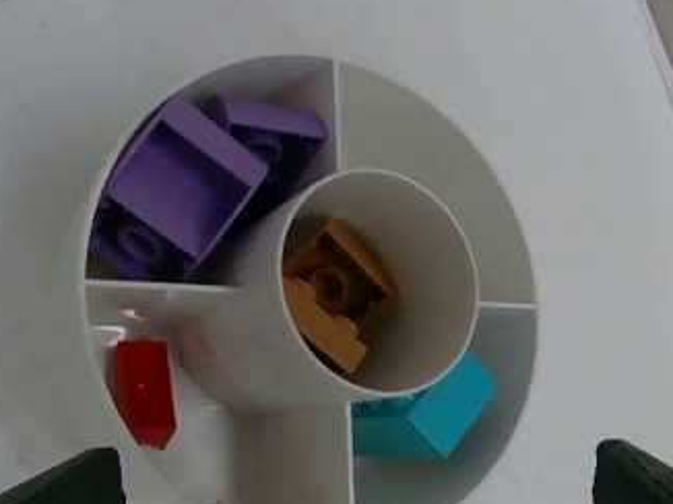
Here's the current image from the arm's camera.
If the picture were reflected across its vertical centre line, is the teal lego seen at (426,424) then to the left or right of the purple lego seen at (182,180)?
left
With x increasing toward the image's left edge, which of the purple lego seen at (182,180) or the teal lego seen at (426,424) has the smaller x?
the teal lego
